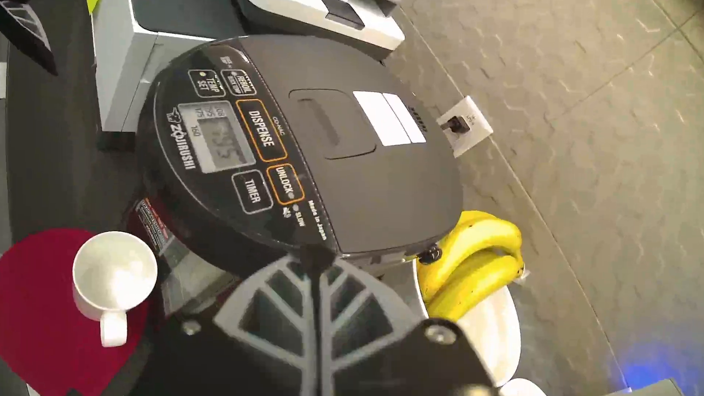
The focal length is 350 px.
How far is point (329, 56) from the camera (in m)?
0.304
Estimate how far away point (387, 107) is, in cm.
29.7
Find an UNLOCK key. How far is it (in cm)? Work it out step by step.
Pixel: (284, 185)
Edges: (278, 164), (293, 203)
Apparent size = sqrt((293 - 278)**2 + (203 - 164)**2) = 42 px
Actual size ~ 2.3 cm
Distance from the camera = focal length * actual size / apparent size = 350 * 2.3 / 42 = 19.2 cm
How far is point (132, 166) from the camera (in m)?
0.503
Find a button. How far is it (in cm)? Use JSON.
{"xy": [261, 130], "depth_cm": 20.8}
